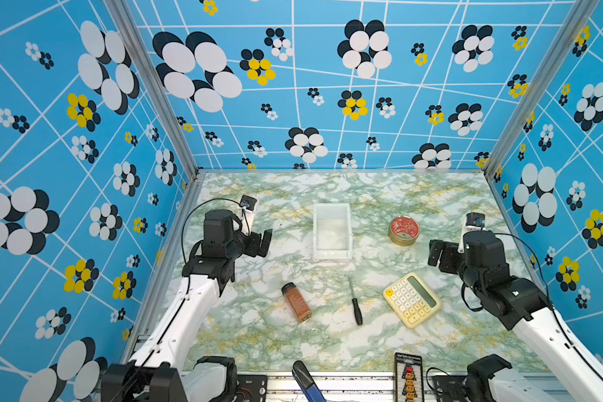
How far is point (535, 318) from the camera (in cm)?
49.4
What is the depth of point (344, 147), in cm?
119.2
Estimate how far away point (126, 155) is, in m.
0.869
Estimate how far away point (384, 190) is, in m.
1.169
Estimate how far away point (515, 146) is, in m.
1.101
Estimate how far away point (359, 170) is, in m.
1.257
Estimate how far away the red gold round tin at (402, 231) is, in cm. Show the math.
Endpoints: (391, 242), (414, 220)
Physical size ≈ 11.0 cm
Size in pixels = √((414 − 391)² + (242 − 220)²) = 32 px
Focal length ≈ 310 px
Distance from the camera = focal length × physical size ÷ size in pixels = 310 × 11.0 ÷ 32 = 106.6 cm
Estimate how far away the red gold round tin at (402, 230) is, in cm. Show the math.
Endpoints: (391, 219), (414, 242)
Physical size ≈ 10.0 cm
Size in pixels = √((414 − 391)² + (242 − 219)²) = 33 px
Distance from the camera = focal length × physical size ÷ size in pixels = 310 × 10.0 ÷ 33 = 93.9 cm
